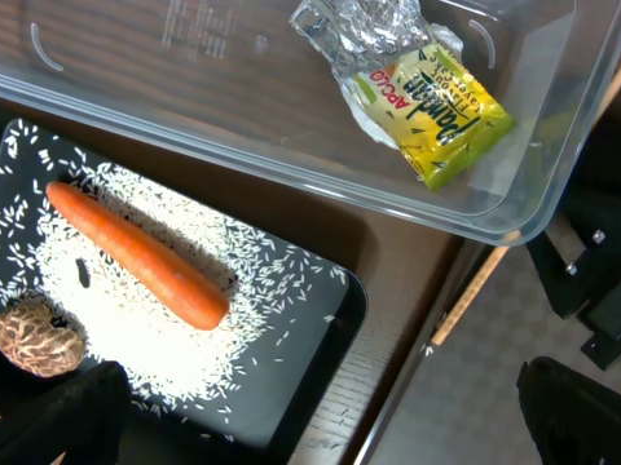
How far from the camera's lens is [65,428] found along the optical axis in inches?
2.94

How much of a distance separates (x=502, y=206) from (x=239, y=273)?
6.70 inches

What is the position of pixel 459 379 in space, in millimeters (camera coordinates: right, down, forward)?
(106, 104, 292)

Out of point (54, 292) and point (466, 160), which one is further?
point (54, 292)

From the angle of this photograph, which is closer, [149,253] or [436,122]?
[436,122]

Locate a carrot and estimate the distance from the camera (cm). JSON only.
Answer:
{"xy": [136, 252], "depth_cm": 26.9}

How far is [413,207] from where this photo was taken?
185 millimetres

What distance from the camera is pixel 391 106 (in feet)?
0.763

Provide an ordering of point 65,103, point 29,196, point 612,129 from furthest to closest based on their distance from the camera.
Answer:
point 29,196 > point 612,129 > point 65,103

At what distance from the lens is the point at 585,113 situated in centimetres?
16.6

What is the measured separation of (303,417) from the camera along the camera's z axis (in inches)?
11.37

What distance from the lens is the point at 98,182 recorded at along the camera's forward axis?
0.921ft

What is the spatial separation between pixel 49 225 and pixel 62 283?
0.041m

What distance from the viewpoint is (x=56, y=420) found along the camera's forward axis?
7.2 cm

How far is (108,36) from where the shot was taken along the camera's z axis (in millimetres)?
266

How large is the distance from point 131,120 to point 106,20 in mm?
116

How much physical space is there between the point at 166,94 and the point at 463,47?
18.7 centimetres

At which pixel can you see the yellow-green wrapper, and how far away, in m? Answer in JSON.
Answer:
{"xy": [434, 105], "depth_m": 0.230}

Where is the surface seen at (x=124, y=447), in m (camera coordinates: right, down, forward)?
(-0.130, 0.151, 0.297)
